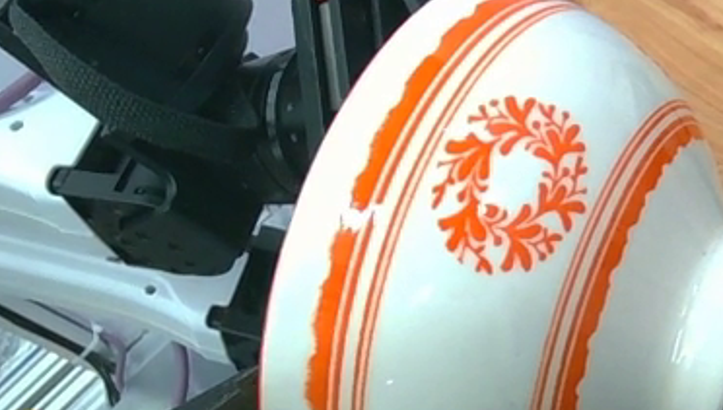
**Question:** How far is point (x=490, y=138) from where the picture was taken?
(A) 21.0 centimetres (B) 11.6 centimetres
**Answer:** (B)

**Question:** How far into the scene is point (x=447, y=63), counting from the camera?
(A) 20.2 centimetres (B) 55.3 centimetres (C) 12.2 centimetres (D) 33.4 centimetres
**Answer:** (C)

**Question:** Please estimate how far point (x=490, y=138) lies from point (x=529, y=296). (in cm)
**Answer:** 2.2 centimetres

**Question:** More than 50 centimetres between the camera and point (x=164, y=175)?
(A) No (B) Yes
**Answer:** (A)

